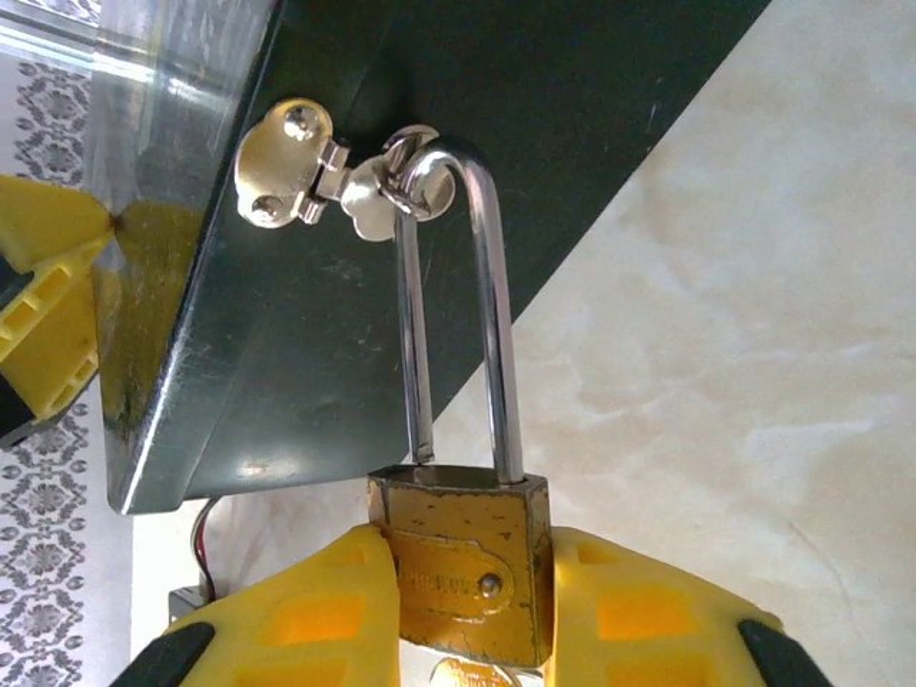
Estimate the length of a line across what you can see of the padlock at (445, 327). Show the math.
Real size ≈ 7.4 cm
Edges: (432, 141), (470, 658)
Apparent size = √((470 - 432)² + (658 - 141)²) = 518 px
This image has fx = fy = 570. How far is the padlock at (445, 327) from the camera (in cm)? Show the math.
Distance = focal length × real size / apparent size = 570 × 7.4 / 518 = 8.1 cm
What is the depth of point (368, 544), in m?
0.084
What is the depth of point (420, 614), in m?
0.081
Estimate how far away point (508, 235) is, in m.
0.126
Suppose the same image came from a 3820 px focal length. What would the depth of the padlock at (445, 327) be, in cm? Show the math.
Distance = focal length × real size / apparent size = 3820 × 7.4 / 518 = 54.6 cm
